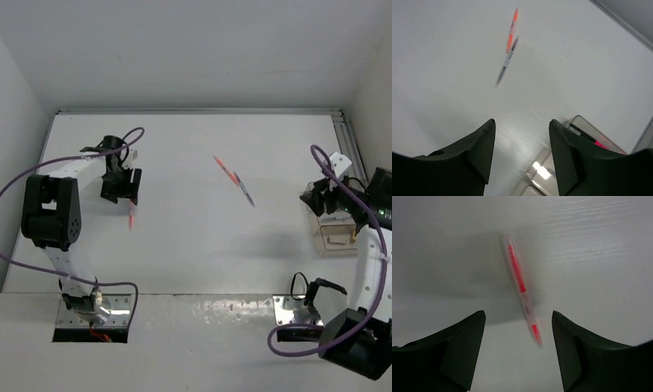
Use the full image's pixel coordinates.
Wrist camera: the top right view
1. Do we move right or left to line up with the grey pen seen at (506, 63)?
Left
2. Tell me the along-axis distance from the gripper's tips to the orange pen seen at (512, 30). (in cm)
Around 33.6 centimetres
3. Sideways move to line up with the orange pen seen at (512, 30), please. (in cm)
Left 2.8 centimetres
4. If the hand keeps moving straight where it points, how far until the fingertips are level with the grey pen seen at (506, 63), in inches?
Around 9.7 inches
